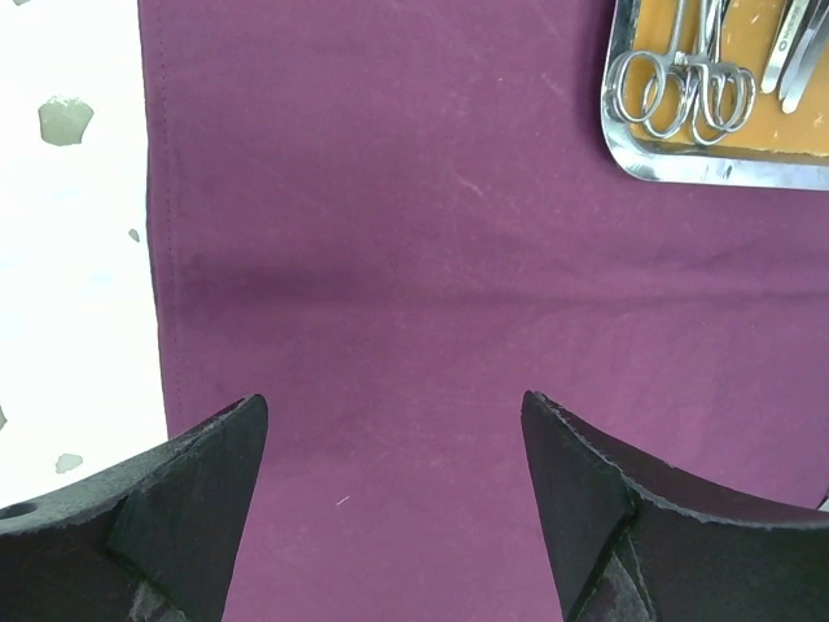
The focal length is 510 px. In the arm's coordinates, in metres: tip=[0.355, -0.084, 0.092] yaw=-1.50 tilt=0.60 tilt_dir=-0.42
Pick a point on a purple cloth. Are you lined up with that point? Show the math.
Purple cloth: pixel (404, 239)
Where the gripper would land if lowered straight down: (346, 317)
Gap right in the image ≈ 0.026 m
Gap up in the image ≈ 0.033 m
Image right, in the arm's axes = (cos(yaw), sin(yaw)) = (cos(-1.50), sin(-1.50)) = (0.071, -0.997)
Image up, in the arm's axes = (-sin(yaw), cos(yaw)) = (0.997, 0.071)
Move = gap right · image right + gap up · image up = 0.026 · (0.071, -0.997) + 0.033 · (0.997, 0.071) = (0.035, -0.024) m
Target = tip + move = (0.355, -0.084) + (0.035, -0.024) = (0.390, -0.108) m
Distance to move = √(0.035² + (-0.024)²) = 0.042 m
Lined up (within 0.02 m)? 0.042 ≥ 0.02, so no
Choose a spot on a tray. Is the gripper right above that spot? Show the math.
Tray: pixel (652, 161)
Where the gripper would land if lowered straight down: (346, 317)
Gap right in the image ≈ 0.144 m
Gap up in the image ≈ 0.066 m
Image right, in the arm's axes = (cos(yaw), sin(yaw)) = (cos(-1.50), sin(-1.50)) = (0.071, -0.997)
Image up, in the arm's axes = (-sin(yaw), cos(yaw)) = (0.997, 0.071)
Move = gap right · image right + gap up · image up = 0.144 · (0.071, -0.997) + 0.066 · (0.997, 0.071) = (0.076, -0.139) m
Target = tip + move = (0.355, -0.084) + (0.076, -0.139) = (0.431, -0.223) m
Distance to move = √(0.076² + (-0.139)²) = 0.158 m
Lined up (within 0.02 m)? 0.158 ≥ 0.02, so no
